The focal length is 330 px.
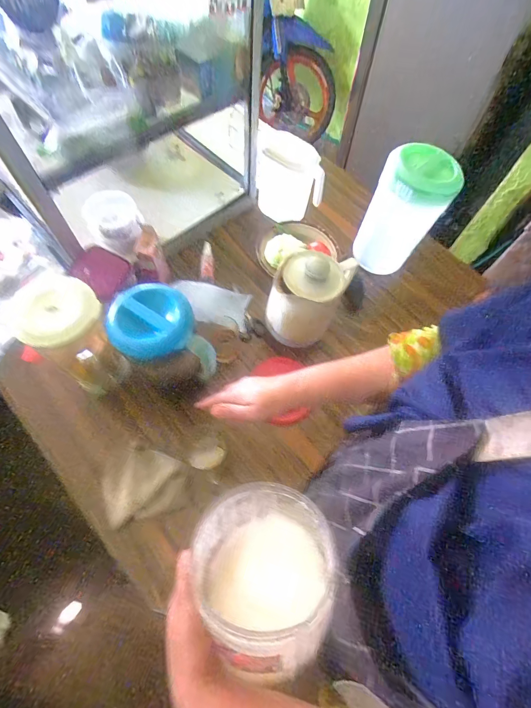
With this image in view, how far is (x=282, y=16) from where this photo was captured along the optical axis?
1762 mm

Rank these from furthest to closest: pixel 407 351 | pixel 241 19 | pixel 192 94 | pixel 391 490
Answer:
pixel 192 94 → pixel 241 19 → pixel 407 351 → pixel 391 490

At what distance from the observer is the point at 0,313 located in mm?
727

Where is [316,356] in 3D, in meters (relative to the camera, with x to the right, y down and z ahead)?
(0.114, 0.005, 0.728)

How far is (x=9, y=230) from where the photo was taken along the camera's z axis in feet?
2.652

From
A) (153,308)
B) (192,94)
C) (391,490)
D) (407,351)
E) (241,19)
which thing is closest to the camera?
(391,490)

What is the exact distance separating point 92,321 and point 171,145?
0.676m

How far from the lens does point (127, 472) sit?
1.975 ft

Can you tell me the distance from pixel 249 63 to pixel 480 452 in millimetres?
762

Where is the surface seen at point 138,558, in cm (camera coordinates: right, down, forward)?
(-20.8, 33.7, 54.2)

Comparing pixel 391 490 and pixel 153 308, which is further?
pixel 153 308

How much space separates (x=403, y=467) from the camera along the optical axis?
0.831 ft

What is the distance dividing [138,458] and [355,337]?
524 mm

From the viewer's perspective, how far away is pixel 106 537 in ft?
1.807

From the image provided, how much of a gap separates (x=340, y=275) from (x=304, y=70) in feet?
7.175

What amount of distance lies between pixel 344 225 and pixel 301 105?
1634 mm

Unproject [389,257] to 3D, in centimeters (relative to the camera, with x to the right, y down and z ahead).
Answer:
(32.0, -24.9, 85.0)

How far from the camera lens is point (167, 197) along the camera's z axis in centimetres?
86.3

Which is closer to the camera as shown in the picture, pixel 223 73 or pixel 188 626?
pixel 188 626

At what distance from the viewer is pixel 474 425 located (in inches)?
8.46

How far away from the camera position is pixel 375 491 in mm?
269

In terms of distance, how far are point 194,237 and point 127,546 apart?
665mm
